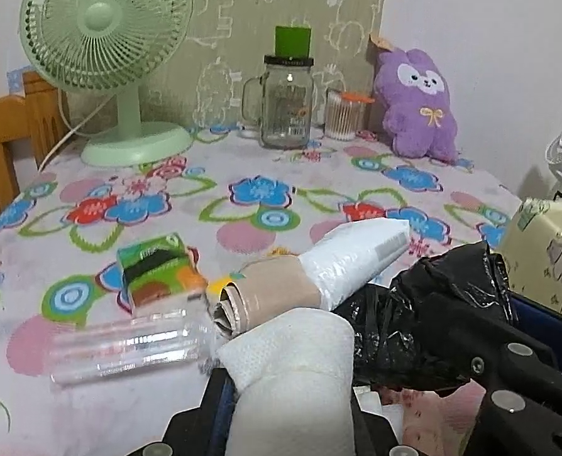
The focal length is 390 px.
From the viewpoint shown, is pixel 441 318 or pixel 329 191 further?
pixel 329 191

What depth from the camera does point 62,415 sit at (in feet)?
0.57

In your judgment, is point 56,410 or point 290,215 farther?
point 290,215

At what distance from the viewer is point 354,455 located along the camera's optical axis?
7.1 cm

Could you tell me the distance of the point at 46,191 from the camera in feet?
1.40

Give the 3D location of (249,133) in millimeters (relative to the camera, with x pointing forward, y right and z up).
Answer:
(631, -52, 158)

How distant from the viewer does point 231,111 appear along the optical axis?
2.185ft

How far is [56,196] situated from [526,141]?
93.4 cm

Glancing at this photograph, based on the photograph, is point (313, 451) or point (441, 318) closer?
point (313, 451)

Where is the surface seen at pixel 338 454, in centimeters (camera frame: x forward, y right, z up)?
(6.9, 1.2, -4.6)

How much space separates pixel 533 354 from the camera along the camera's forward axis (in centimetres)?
7.4

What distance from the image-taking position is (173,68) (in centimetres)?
61.1

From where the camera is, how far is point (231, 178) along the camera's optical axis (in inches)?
18.24

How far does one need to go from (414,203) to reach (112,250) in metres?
0.33

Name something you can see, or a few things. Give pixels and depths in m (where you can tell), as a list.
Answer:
- clear tube (128, 348)
- white paper-towel roll (292, 445): 0.069 m
- green tissue pack (159, 276): 0.252 m

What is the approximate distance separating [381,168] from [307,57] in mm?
191

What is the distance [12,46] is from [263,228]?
0.59m

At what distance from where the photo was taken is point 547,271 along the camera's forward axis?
0.20 meters
